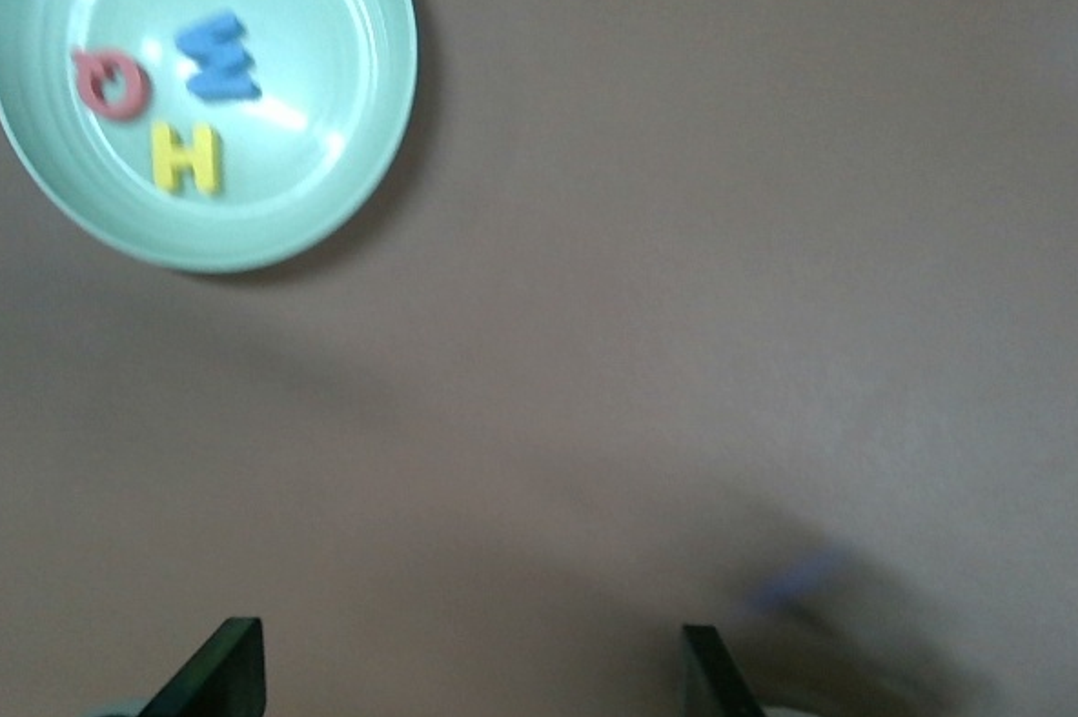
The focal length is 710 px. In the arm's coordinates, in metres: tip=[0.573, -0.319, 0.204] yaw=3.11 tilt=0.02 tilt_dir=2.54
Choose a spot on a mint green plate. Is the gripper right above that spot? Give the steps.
Mint green plate: pixel (326, 11)
Where the gripper would land: (490, 469)
Error right in the picture ~ -0.073 m
Error up in the picture ~ 0.229 m
Picture right, in the arm's axes = (cos(yaw), sin(yaw)) = (cos(3.11), sin(3.11)) = (-1.000, 0.032)
Picture up, in the arm's axes = (-sin(yaw), cos(yaw)) = (-0.032, -1.000)
Move = error right * picture right + error up * picture up = -0.073 * (-1.000, 0.032) + 0.229 * (-0.032, -1.000) = (0.066, -0.231) m
Target = tip + move = (0.573, -0.319) + (0.066, -0.231) = (0.639, -0.550) m
Length of the move = sqrt(0.066**2 + (-0.231)**2) = 0.240 m
Lined up (within 0.02 m)? 0.240 >= 0.02, so no
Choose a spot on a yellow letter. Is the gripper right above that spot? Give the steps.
Yellow letter: pixel (173, 157)
Where the gripper would land: (490, 469)
Error right in the picture ~ -0.150 m
Error up in the picture ~ 0.160 m
Picture right, in the arm's axes = (cos(yaw), sin(yaw)) = (cos(3.11), sin(3.11)) = (-1.000, 0.032)
Picture up, in the arm's axes = (-sin(yaw), cos(yaw)) = (-0.032, -1.000)
Move = error right * picture right + error up * picture up = -0.150 * (-1.000, 0.032) + 0.160 * (-0.032, -1.000) = (0.145, -0.165) m
Target = tip + move = (0.573, -0.319) + (0.145, -0.165) = (0.718, -0.484) m
Length of the move = sqrt(0.145**2 + (-0.165)**2) = 0.220 m
Lined up (within 0.02 m)? 0.220 >= 0.02, so no
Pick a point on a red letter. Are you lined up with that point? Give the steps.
Red letter: pixel (101, 66)
Where the gripper would land: (490, 469)
Error right in the picture ~ -0.183 m
Error up in the picture ~ 0.204 m
Picture right, in the arm's axes = (cos(yaw), sin(yaw)) = (cos(3.11), sin(3.11)) = (-1.000, 0.032)
Picture up, in the arm's axes = (-sin(yaw), cos(yaw)) = (-0.032, -1.000)
Move = error right * picture right + error up * picture up = -0.183 * (-1.000, 0.032) + 0.204 * (-0.032, -1.000) = (0.176, -0.210) m
Target = tip + move = (0.573, -0.319) + (0.176, -0.210) = (0.749, -0.529) m
Length of the move = sqrt(0.176**2 + (-0.210)**2) = 0.274 m
Lined up (within 0.02 m)? 0.274 >= 0.02, so no
